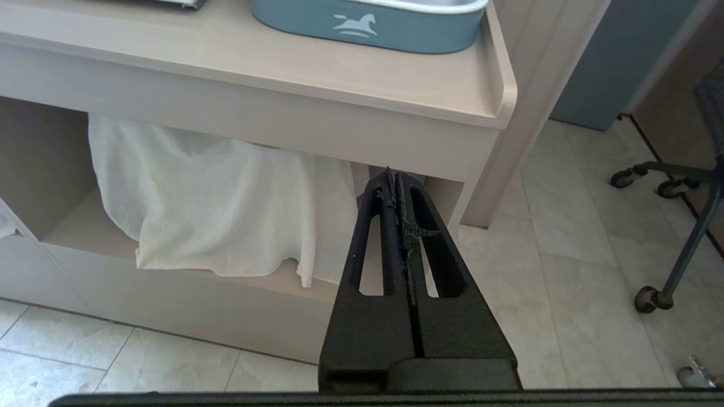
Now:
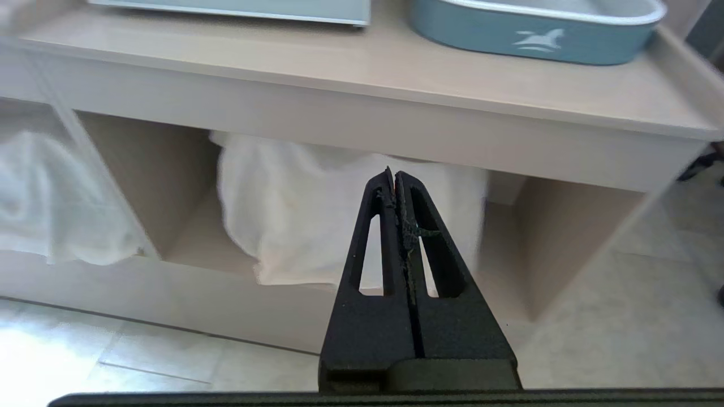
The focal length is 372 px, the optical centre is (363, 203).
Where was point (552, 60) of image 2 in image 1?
[375, 46]
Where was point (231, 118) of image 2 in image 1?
[47, 91]
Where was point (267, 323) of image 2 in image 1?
[164, 310]
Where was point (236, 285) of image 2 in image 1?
[120, 269]
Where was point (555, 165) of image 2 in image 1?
[368, 151]
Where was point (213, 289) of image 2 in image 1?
[100, 273]
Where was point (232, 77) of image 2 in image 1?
[28, 46]
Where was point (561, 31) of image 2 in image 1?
[372, 17]
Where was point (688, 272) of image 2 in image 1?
[611, 276]
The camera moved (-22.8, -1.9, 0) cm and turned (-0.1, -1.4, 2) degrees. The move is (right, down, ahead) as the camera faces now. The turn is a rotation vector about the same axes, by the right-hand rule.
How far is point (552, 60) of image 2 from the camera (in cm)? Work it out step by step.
Same point in image 1: (375, 46)
Lens distortion: small
Without the rotation = (375, 46) rotated by (0.1, 1.4, -2) degrees = (379, 45)
Shift in x = 379 - 552 = -173 px
Pixels from centre = 379 - 363 = 16 px
Depth = (focal length * move right - pixels from centre * move ahead) / shift = (372 * (-22.8) - 16 * 0) / (-173) = (-8481.6 - 0) / (-173) = -8481.6 / (-173) = 49.0 cm
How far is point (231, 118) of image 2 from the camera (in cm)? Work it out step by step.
Same point in image 1: (47, 91)
Lens distortion: small
Without the rotation = (47, 91) rotated by (0.1, 1.4, -2) degrees = (59, 103)
Shift in x = 59 - 231 = -172 px
Pixels from centre = 59 - 363 = -304 px
Depth = (focal length * move right - pixels from centre * move ahead) / shift = (372 * (-22.8) - (-304) * 0) / (-172) = (-8481.6 - 0) / (-172) = -8481.6 / (-172) = 49.3 cm
